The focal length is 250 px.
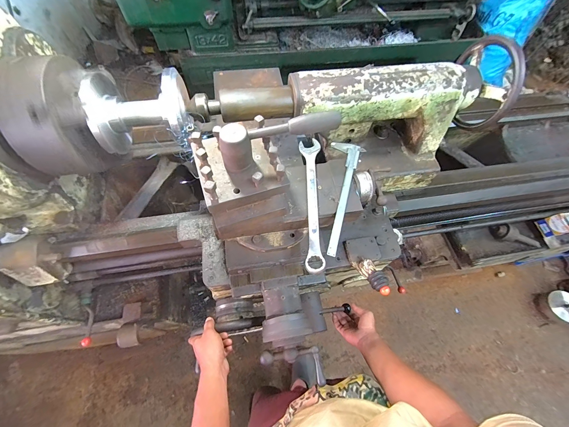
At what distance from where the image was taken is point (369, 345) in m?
0.620

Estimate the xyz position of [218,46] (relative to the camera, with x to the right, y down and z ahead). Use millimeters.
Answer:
(-455, -1142, 1740)

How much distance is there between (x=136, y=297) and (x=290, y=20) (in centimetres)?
186.6

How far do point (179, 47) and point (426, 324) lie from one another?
2329 mm

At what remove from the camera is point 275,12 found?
1.654 meters

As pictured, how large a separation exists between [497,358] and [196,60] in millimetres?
2574

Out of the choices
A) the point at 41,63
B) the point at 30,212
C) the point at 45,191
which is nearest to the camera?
the point at 41,63

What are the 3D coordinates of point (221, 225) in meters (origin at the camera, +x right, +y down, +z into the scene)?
(-0.116, 0.023, 0.470)

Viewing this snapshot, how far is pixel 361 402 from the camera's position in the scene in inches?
17.00

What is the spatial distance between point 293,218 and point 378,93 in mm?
340

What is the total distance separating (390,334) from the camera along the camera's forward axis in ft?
4.571

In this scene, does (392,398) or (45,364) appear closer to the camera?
(392,398)

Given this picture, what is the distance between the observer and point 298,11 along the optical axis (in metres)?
1.666

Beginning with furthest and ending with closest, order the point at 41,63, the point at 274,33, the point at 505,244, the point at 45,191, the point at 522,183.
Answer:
the point at 274,33
the point at 505,244
the point at 522,183
the point at 45,191
the point at 41,63

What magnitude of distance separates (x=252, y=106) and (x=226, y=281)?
1.297 feet

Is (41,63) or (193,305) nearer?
(41,63)

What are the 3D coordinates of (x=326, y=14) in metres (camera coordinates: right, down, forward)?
(0.275, -1.295, 1.659)

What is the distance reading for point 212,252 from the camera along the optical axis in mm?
606

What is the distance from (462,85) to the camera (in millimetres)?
592

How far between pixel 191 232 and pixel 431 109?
2.154 feet

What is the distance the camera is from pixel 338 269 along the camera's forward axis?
0.629 metres

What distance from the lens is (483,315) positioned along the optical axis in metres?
1.432

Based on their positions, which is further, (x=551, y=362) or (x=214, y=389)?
(x=551, y=362)
